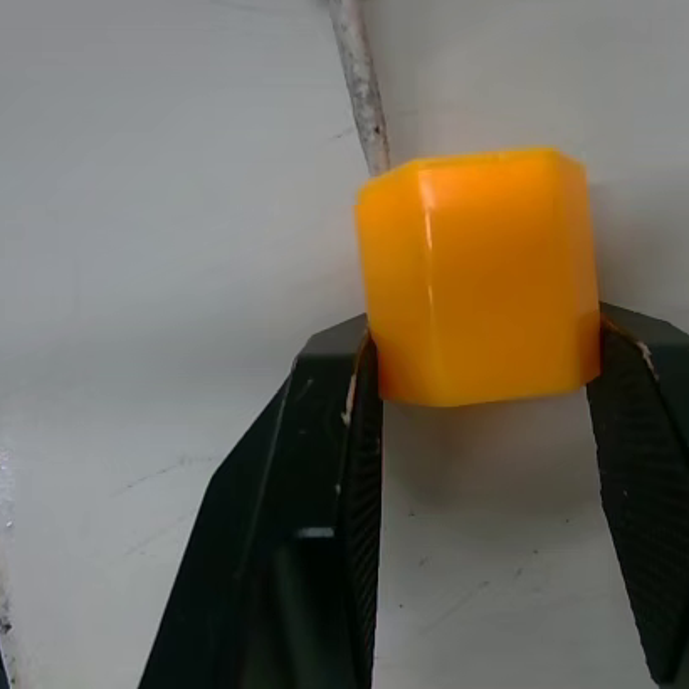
the orange block measured width - 0.030 meters
